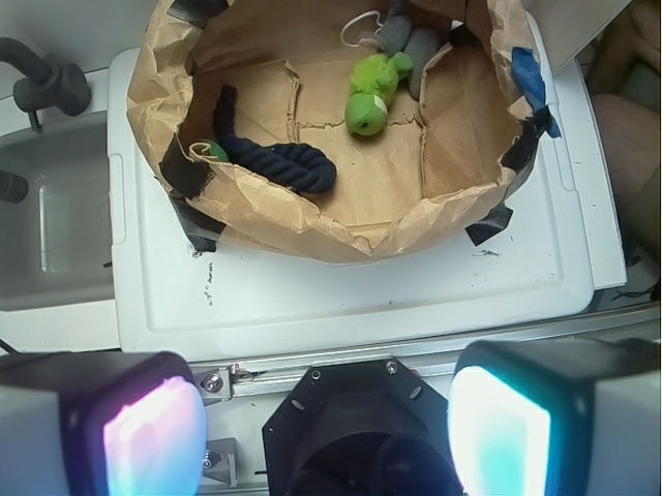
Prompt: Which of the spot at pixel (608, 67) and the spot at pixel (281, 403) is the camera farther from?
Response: The spot at pixel (608, 67)

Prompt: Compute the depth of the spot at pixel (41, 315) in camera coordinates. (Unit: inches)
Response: 12.0 inches

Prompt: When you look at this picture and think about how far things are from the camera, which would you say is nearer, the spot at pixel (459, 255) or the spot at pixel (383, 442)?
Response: The spot at pixel (383, 442)

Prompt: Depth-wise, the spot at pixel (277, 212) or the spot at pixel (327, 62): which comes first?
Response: The spot at pixel (277, 212)

